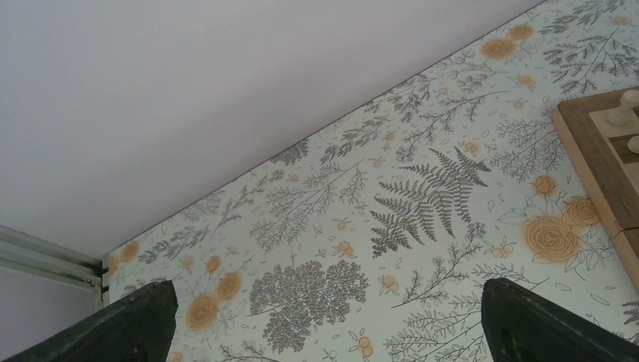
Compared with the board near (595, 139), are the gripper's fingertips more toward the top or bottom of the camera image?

The gripper's fingertips are closer to the bottom edge than the board near (595, 139).

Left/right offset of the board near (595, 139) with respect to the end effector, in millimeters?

254 mm to the right.

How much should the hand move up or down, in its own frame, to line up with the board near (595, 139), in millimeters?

Go 22 mm down.

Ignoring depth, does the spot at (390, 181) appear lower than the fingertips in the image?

No.

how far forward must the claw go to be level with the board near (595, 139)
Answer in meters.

It's 0.223 m.

